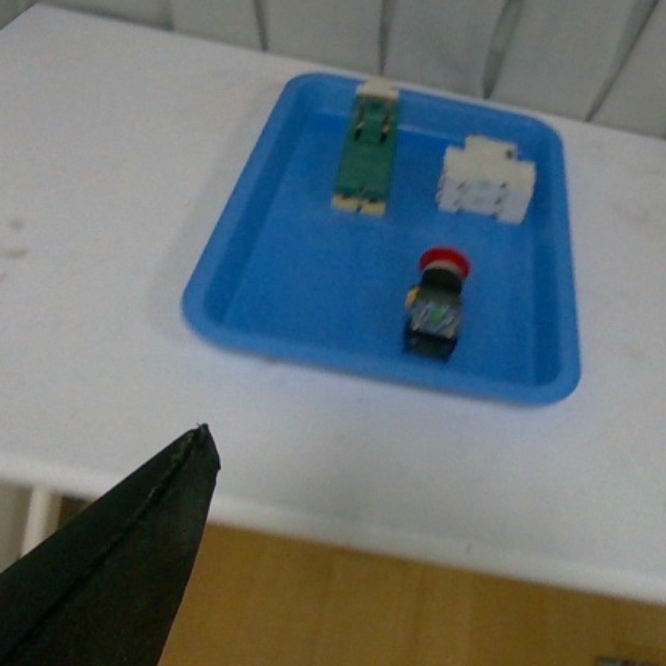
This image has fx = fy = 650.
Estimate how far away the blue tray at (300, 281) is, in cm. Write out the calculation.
Physical size ≈ 25.3 cm
Edge pixels: (229, 201), (570, 270)
Apparent size = √((570 − 229)² + (270 − 201)²) = 348 px
Distance from the camera = focal length × physical size / apparent size = 650 × 25.3 / 348 = 47.3 cm
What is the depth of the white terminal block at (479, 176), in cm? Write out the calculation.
Physical size ≈ 7.4 cm
Edge pixels: (442, 169), (533, 187)
Apparent size = √((533 − 442)² + (187 − 169)²) = 93 px
Distance from the camera = focal length × physical size / apparent size = 650 × 7.4 / 93 = 51.7 cm
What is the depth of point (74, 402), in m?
0.377
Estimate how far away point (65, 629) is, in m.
0.065
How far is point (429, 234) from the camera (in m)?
0.518
